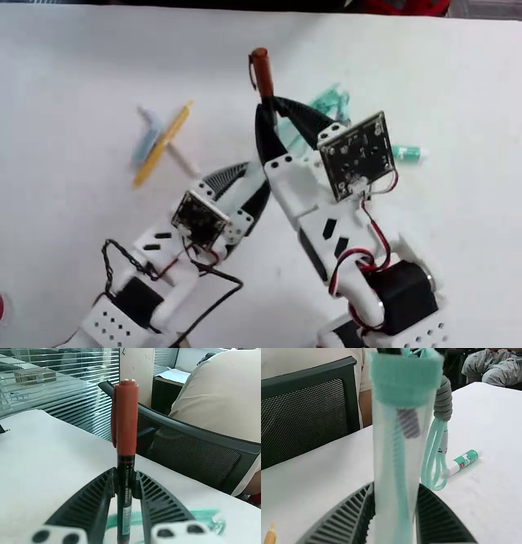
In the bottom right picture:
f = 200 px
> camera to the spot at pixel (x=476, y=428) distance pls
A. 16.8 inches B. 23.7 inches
A
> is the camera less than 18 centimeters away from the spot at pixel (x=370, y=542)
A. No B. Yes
A
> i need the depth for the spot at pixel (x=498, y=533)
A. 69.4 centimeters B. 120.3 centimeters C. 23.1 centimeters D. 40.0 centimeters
C
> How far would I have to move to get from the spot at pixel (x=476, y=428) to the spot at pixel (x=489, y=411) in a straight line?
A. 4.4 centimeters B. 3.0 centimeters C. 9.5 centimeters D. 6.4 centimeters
C
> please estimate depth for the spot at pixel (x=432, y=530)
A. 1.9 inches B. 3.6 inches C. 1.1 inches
B
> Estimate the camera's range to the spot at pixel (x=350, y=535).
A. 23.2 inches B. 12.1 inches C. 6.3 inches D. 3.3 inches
D
